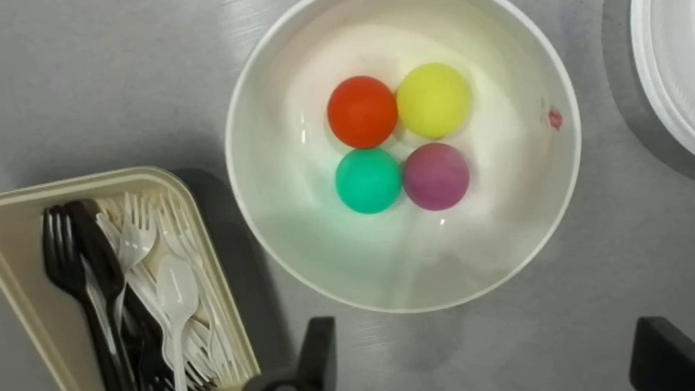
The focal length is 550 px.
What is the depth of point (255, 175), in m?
0.305
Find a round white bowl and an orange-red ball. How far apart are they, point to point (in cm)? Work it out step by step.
Round white bowl: at (403, 273), depth: about 34.1 cm
Orange-red ball: at (363, 111), depth: about 30.2 cm
Difference in the image plane: about 9.2 cm
Depth difference = 34.1 - 30.2 = 3.9 cm
Distance = sqrt(difference in the image plane^2 + depth difference^2) = sqrt(9.2^2 + 3.9^2) = 10.0 cm
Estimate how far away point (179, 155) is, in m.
0.368
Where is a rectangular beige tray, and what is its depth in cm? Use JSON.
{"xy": [16, 237], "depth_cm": 37.2}
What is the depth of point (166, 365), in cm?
42.2
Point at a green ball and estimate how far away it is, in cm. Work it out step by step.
Location: (369, 181)
Edges: (365, 149), (370, 214)
Span in the image = sqrt((370 - 365)^2 + (214 - 149)^2) = 65 px
True span: about 3.8 cm
Distance = focal length * true span / span in the image = 550 * 3.8 / 65 = 32.2 cm
